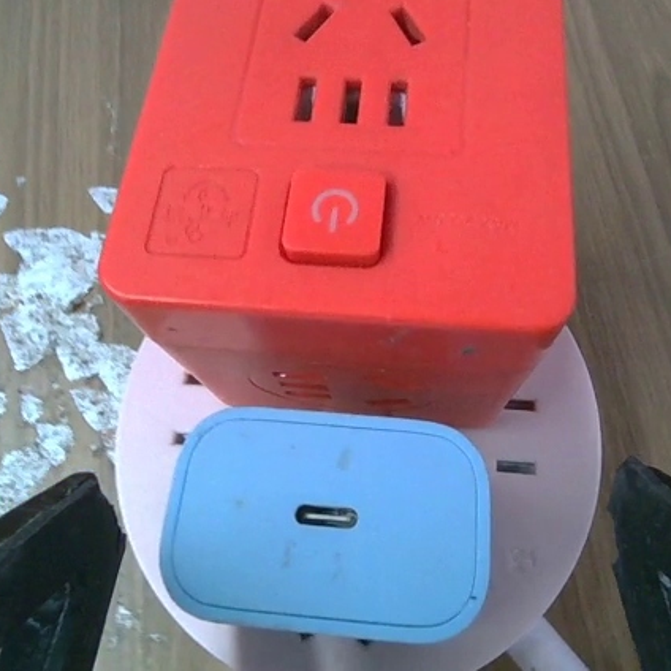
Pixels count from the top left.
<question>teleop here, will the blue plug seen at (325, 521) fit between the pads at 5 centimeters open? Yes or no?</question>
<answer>yes</answer>
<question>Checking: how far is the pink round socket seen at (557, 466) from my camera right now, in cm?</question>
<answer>roughly 12.2 centimeters</answer>
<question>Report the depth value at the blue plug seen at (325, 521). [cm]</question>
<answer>roughly 8.2 centimeters</answer>
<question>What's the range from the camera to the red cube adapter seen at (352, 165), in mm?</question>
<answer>roughly 80 millimeters</answer>
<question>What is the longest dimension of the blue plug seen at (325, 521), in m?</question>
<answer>roughly 0.042 meters</answer>
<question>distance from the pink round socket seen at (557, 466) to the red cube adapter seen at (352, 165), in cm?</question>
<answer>roughly 7.7 centimeters</answer>
